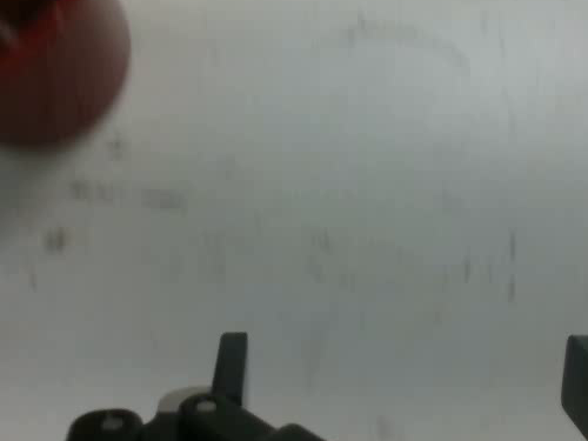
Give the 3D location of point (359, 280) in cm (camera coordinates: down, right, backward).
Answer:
(2.6, 2.8, -30.3)

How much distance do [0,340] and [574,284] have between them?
242 millimetres

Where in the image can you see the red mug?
[18, 44]

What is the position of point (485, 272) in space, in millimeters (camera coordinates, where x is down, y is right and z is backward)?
(22, 81, -305)

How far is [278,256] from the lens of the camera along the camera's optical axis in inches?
12.00

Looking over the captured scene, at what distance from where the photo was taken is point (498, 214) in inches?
12.21

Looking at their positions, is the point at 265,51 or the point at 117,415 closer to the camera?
the point at 117,415

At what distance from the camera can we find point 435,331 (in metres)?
0.30

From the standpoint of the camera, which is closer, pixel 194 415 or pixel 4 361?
pixel 194 415

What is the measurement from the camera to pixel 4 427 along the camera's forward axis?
0.949 ft

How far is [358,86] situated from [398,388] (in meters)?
0.13

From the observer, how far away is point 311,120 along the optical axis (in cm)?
31.7

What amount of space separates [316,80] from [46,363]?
168 mm

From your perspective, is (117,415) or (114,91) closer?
(117,415)

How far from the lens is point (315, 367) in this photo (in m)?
0.30

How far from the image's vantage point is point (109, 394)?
11.52 inches

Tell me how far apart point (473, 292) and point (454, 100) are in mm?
86

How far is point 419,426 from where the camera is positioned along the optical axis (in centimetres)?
29.3
